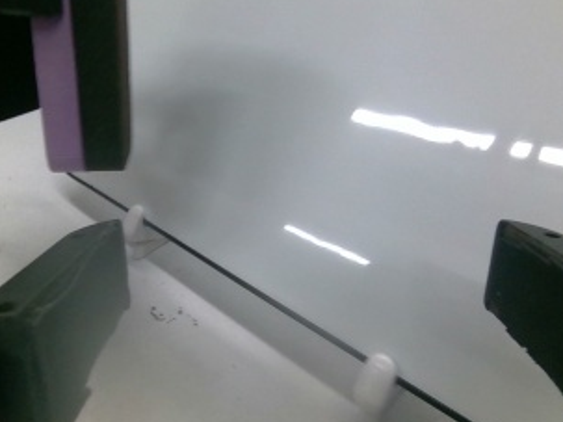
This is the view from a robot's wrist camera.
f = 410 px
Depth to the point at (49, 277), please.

6.6 centimeters

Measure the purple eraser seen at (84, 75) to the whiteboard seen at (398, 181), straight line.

12.8 centimeters

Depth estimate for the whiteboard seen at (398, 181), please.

17.1 centimeters

